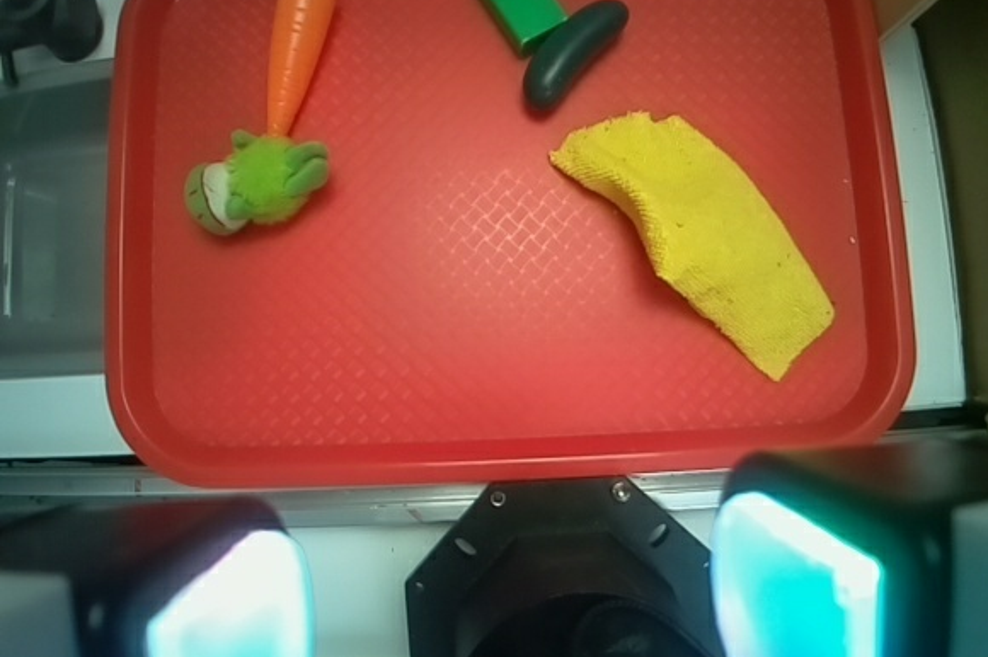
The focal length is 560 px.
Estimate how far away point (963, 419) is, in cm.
29.3
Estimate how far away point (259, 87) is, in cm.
28.2
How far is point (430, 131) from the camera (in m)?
0.282
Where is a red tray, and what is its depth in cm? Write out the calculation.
Pixel: (510, 414)
Edge pixels: (109, 204), (898, 204)
Size in pixels = 898 - 109 = 789 px
Real size ~ 39.5 cm
Depth = focal length * real size / size in pixels = 560 * 39.5 / 789 = 28.0 cm
